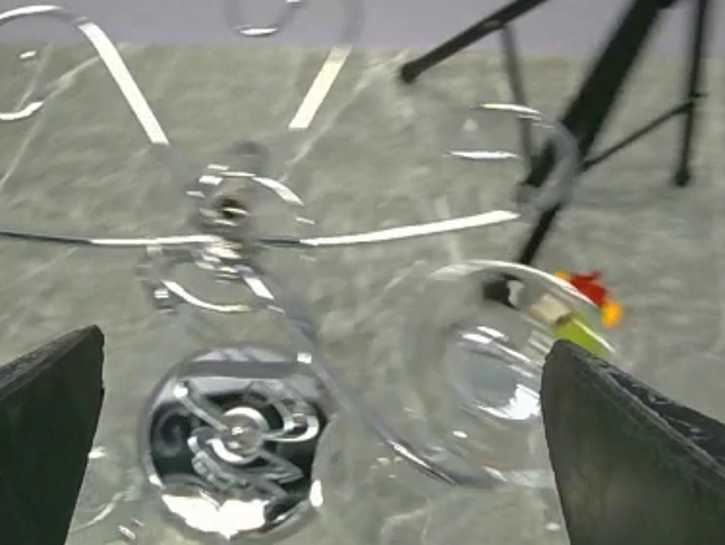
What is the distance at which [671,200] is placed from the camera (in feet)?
2.297

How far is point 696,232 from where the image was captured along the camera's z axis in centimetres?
68.9

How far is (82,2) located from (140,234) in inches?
8.80

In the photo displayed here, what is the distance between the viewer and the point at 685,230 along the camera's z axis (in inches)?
27.05

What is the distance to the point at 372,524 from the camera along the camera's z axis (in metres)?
0.543

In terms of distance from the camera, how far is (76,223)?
0.614 meters

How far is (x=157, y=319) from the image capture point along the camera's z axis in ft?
1.928

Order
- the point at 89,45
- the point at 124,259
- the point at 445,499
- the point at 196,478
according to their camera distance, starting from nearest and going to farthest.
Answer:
1. the point at 196,478
2. the point at 445,499
3. the point at 124,259
4. the point at 89,45

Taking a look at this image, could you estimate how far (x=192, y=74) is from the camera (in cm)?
69.1

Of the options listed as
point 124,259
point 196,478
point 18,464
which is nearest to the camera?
point 18,464

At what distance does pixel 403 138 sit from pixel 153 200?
22.9 centimetres

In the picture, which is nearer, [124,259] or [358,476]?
[358,476]

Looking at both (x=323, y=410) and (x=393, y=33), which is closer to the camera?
(x=323, y=410)

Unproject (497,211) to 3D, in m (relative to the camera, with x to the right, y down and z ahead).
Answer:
(0.119, -0.054, 0.669)

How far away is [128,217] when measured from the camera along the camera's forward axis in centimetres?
62.1

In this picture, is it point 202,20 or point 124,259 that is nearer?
point 124,259

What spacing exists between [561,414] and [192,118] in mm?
589

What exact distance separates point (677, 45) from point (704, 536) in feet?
2.587

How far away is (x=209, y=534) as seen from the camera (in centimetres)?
52.1

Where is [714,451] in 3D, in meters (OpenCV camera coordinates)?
(0.042, 0.021, 0.090)

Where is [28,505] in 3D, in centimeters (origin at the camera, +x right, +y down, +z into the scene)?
(-5.1, 3.5, 11.4)

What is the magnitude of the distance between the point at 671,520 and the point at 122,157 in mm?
619

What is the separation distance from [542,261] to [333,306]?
187mm
